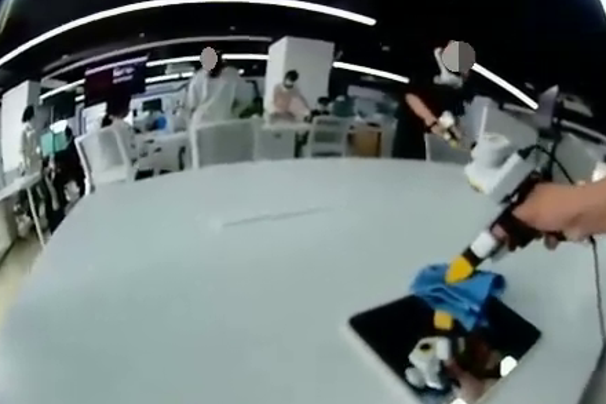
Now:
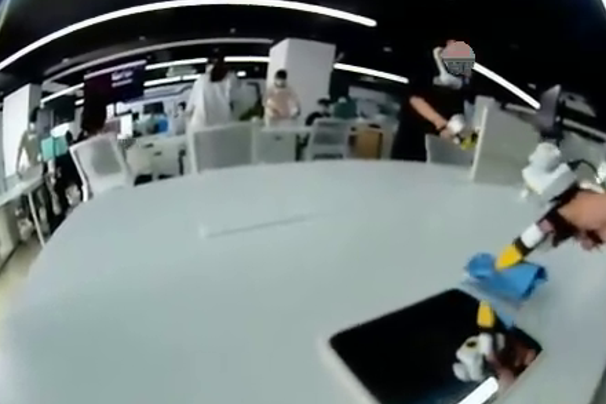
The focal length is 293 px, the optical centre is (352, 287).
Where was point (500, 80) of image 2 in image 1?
[498, 80]
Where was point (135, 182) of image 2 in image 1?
[136, 178]
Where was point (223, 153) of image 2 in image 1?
[224, 150]
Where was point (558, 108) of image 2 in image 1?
[556, 108]
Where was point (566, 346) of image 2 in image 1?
[556, 341]
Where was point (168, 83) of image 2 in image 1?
[166, 80]
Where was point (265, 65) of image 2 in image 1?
[263, 63]
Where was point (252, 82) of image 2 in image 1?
[250, 79]
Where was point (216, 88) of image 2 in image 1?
[216, 86]
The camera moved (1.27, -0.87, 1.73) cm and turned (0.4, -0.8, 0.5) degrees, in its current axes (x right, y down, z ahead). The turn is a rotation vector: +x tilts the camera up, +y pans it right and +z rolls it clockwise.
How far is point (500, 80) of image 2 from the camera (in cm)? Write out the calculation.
Same point in image 1: (498, 80)
Lens distortion: too large to triangulate
Estimated depth ≈ 348.1 cm
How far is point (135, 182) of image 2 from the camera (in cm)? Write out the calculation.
Same point in image 1: (136, 178)
Lens distortion: too large to triangulate
Estimated depth ≈ 146.4 cm
